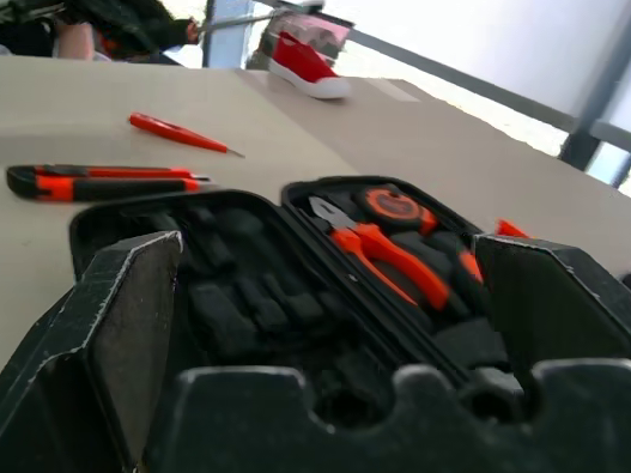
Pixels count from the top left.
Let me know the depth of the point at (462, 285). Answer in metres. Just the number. 0.315
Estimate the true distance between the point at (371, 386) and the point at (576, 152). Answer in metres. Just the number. 0.853
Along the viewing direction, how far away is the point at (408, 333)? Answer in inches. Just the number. 10.3
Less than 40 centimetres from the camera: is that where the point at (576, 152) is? no
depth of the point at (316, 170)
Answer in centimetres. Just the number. 48.6
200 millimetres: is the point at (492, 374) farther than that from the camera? yes
